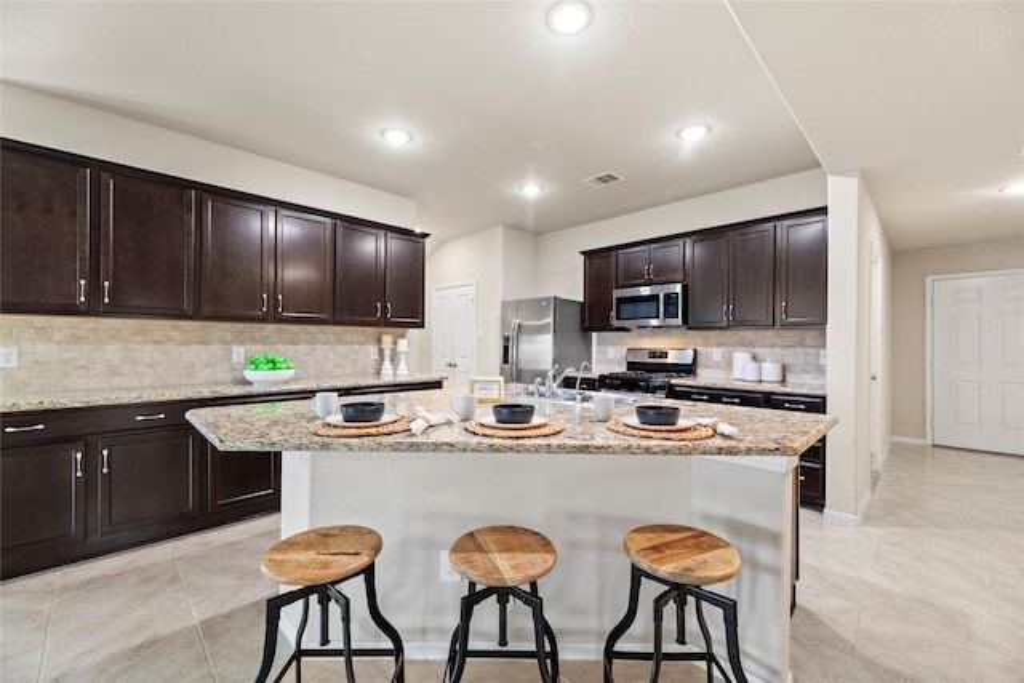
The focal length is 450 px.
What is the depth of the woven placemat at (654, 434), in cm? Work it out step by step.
Edge pixels: (606, 428), (716, 433)
Physical size ≈ 35.2 cm
Size in pixels = √((716 - 606)² + (433 - 428)²) = 110 px
Distance from the camera = focal length · physical size / size in pixels = 450 · 35.2 / 110 = 144.0 cm
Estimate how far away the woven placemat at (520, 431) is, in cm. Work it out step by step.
Edge pixels: (464, 429), (563, 430)
Physical size ≈ 32.1 cm
Size in pixels = √((563 - 464)² + (430 - 429)²) = 99 px
Distance from the camera = focal length · physical size / size in pixels = 450 · 32.1 / 99 = 145.9 cm
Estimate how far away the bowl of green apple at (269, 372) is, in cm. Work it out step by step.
Edge pixels: (242, 371), (295, 367)
Physical size ≈ 40.0 cm
Size in pixels = √((295 - 242)² + (371 - 367)²) = 53 px
Distance from the camera = focal length · physical size / size in pixels = 450 · 40.0 / 53 = 339.6 cm
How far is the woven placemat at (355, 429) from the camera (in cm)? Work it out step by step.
Edge pixels: (311, 430), (411, 424)
Physical size ≈ 32.6 cm
Size in pixels = √((411 - 311)² + (430 - 424)²) = 100 px
Distance from the camera = focal length · physical size / size in pixels = 450 · 32.6 / 100 = 146.7 cm
